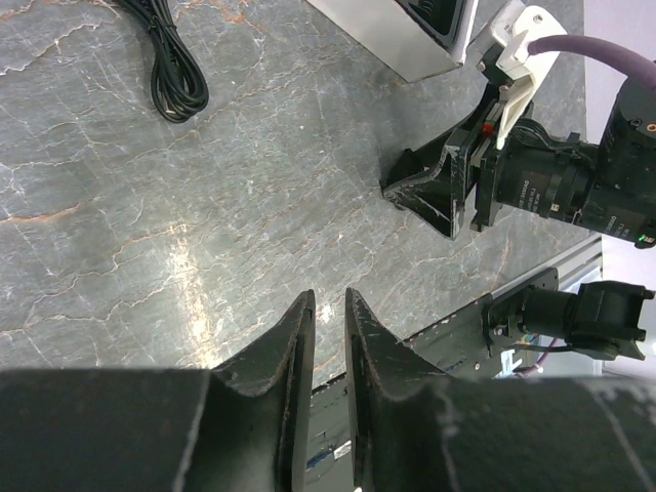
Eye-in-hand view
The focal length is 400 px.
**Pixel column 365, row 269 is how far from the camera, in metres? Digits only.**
0.375

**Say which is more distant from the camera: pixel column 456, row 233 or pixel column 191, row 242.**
pixel column 456, row 233

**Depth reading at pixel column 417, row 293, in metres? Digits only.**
0.425

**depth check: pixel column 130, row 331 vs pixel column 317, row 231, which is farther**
pixel column 317, row 231

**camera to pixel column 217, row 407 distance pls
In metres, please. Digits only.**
0.042

